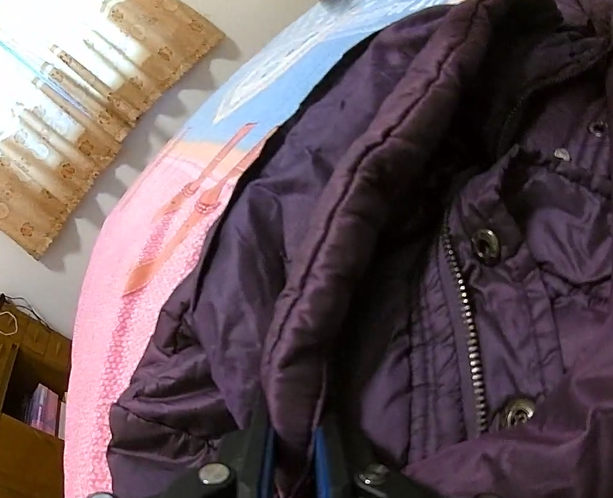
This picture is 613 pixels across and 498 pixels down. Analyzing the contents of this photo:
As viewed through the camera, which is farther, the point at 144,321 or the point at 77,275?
the point at 77,275

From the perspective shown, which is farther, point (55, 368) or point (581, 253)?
point (55, 368)

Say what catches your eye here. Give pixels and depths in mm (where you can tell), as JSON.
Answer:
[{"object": "dark purple quilted jacket", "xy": [515, 272], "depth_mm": 120}, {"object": "curtained window", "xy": [19, 77]}, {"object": "brown wooden desk", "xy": [0, 417], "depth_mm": 938}]

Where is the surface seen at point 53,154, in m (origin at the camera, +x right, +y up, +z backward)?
(-1.210, 0.513, -1.480)

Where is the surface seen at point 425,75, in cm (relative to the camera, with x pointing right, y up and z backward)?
(4.5, 6.7, -12.5)

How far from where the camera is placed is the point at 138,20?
1.463 meters

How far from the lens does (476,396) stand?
10.1 cm

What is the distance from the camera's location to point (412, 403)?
10.6cm

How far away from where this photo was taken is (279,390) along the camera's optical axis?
0.305 ft

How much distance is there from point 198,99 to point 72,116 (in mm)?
649

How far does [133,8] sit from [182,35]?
1.016 ft

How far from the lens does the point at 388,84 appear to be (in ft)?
0.518

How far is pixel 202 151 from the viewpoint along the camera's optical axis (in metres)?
0.644

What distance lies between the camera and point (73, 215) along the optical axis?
166.3 cm

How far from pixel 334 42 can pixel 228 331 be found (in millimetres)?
584

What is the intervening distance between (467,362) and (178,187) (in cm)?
57.3

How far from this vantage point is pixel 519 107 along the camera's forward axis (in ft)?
0.477

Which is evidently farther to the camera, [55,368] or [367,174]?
[55,368]
